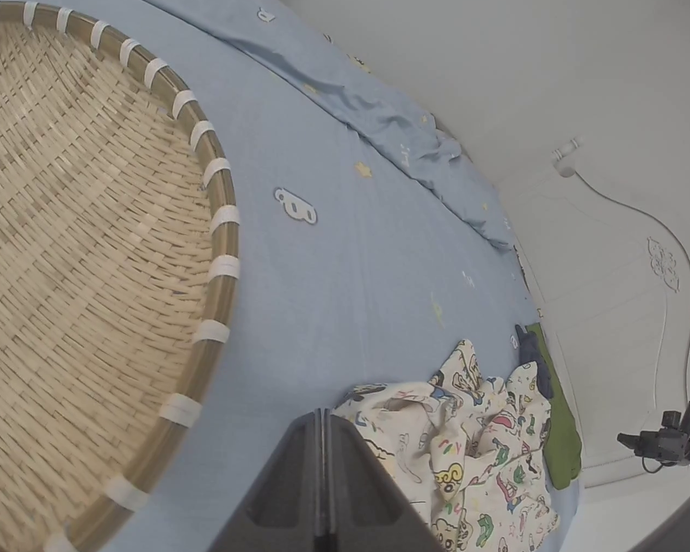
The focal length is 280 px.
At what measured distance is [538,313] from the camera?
3.392ft

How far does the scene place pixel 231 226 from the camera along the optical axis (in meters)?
0.11

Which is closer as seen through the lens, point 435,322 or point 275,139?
point 275,139

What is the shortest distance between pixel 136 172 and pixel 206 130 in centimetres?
5.1

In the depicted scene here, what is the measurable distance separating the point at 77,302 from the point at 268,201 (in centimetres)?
18.0

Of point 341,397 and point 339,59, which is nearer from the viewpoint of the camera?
point 341,397

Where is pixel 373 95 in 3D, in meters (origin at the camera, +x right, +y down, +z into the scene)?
(0.062, -0.362, 0.508)

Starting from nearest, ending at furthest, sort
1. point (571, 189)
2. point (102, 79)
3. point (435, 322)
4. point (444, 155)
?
point (102, 79) < point (435, 322) < point (444, 155) < point (571, 189)

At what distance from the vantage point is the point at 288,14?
17.08 inches

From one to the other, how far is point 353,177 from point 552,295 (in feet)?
3.59

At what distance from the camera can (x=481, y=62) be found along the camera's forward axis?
4.055 ft

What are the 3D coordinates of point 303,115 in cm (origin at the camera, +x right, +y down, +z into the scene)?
(-5.8, -23.9, 37.9)

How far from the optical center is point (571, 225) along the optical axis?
1.04m

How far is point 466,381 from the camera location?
36.1cm

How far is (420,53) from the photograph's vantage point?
120.4 centimetres

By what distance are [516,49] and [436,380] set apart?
1801mm

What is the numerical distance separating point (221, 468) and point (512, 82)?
6.649ft

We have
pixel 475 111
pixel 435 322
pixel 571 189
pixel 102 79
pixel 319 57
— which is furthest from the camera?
pixel 475 111

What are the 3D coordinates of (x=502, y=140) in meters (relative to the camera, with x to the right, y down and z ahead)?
(0.960, -0.805, 1.486)

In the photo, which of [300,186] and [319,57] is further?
[319,57]

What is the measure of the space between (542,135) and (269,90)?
157.1 cm

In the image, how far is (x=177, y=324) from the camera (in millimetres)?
117

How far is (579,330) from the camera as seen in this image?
91.2cm
